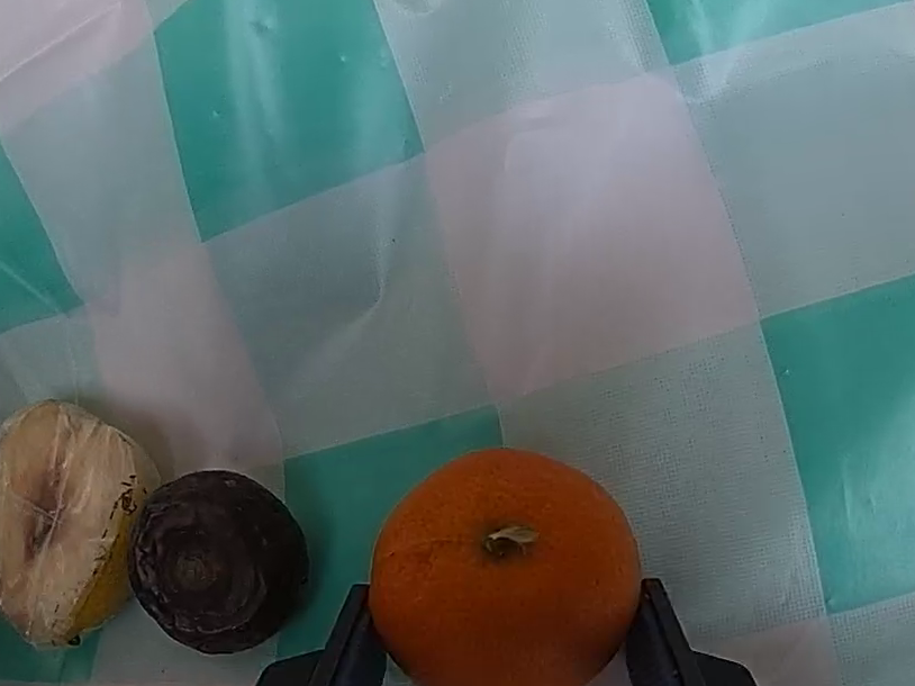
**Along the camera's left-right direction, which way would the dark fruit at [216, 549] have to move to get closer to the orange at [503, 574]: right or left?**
right

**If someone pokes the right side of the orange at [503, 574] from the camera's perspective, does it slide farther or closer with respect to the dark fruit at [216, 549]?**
closer

